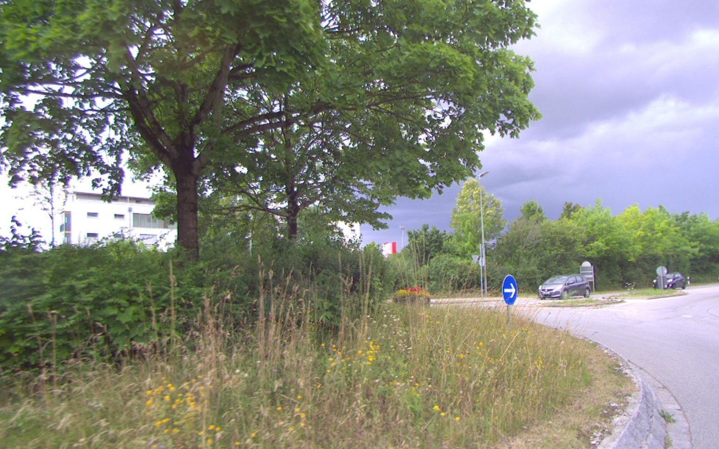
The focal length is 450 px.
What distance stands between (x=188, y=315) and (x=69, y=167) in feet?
18.0

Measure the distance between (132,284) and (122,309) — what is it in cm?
29

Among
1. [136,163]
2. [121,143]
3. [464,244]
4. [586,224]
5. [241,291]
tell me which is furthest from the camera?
[586,224]

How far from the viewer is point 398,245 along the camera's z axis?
3425cm

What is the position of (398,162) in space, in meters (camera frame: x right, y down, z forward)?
(0.41, -0.62, 4.72)

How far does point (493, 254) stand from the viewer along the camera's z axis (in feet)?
124

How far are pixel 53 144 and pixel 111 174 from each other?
4.32ft

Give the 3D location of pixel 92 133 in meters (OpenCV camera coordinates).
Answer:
(-4.50, -1.47, 7.81)

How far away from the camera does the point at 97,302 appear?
4535 mm

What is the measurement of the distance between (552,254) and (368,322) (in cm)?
3028

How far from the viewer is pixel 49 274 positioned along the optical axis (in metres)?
4.52

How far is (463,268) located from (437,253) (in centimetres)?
201

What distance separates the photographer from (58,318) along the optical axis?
13.2ft

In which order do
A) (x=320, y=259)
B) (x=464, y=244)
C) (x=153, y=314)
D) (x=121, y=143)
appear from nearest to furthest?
(x=153, y=314), (x=320, y=259), (x=121, y=143), (x=464, y=244)

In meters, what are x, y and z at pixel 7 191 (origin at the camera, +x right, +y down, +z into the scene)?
(-9.61, -0.86, 12.62)

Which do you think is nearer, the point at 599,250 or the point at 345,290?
the point at 345,290

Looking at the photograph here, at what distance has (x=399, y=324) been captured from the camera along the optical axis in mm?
7429

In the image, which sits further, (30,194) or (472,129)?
(30,194)

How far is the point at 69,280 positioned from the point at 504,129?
15.9 ft

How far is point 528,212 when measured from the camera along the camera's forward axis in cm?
3617

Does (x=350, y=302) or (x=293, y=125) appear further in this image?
(x=350, y=302)

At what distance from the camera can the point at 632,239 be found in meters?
47.0

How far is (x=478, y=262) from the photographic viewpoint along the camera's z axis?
94.7 ft
